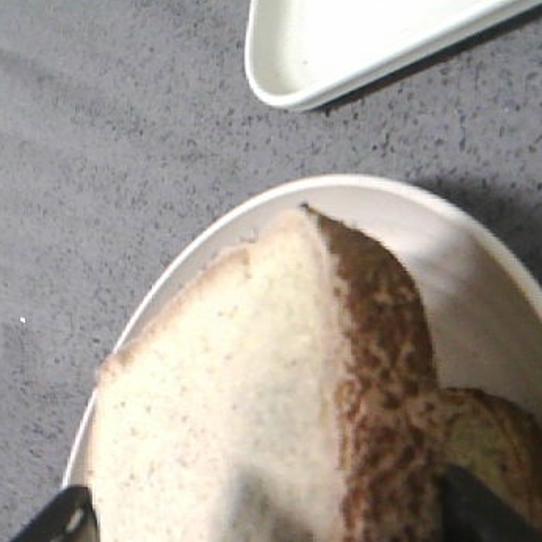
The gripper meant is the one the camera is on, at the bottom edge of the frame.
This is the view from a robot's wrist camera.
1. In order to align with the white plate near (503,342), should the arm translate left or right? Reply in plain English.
Horizontally, the white plate near (503,342) is offset from the gripper to the right.
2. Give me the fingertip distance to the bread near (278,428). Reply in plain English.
Distance from the claw tips to the bread near (278,428) is estimated at 1.6 centimetres.
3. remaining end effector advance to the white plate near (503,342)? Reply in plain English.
The forward offset of the white plate near (503,342) from the gripper's fingertips along the gripper's axis is 5.7 centimetres.
